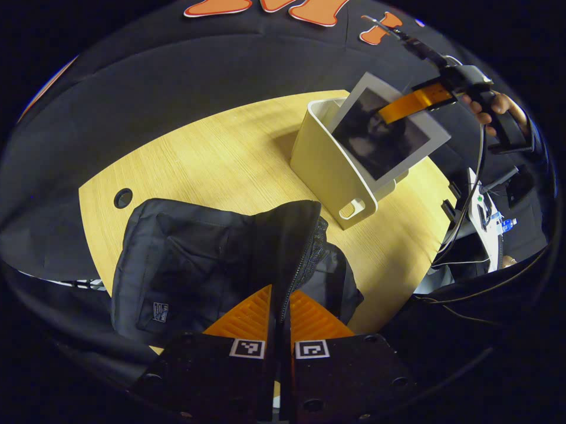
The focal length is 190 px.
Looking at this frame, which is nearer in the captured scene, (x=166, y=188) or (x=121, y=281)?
(x=121, y=281)

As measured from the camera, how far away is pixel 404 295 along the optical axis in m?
0.381

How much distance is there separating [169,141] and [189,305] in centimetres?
46.7

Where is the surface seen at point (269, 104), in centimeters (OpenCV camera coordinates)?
(-4.0, -41.6, 54.5)

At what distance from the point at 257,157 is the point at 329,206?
0.725ft

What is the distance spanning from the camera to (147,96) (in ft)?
0.832

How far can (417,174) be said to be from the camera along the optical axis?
57.7 centimetres

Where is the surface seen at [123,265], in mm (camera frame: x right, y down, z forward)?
(-273, 104, 225)

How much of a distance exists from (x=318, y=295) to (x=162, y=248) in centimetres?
29.7

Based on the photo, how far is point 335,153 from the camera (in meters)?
0.303

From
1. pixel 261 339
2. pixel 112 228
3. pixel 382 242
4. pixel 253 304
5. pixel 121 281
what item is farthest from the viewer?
pixel 382 242

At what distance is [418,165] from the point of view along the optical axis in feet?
1.987

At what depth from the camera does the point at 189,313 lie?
0.242 m

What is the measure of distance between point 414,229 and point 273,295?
0.535 m

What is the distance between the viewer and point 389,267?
40.6 cm

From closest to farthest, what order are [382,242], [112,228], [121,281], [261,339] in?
[261,339] < [121,281] < [112,228] < [382,242]

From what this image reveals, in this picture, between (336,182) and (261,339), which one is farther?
(336,182)

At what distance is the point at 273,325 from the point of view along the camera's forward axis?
0.282ft

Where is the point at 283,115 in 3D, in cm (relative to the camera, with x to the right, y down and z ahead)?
(0.4, -35.3, 53.2)

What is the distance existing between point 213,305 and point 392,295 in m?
0.415

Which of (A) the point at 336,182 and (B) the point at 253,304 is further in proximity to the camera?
(A) the point at 336,182

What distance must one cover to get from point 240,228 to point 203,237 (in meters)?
0.068

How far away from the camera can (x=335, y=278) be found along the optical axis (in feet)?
1.071
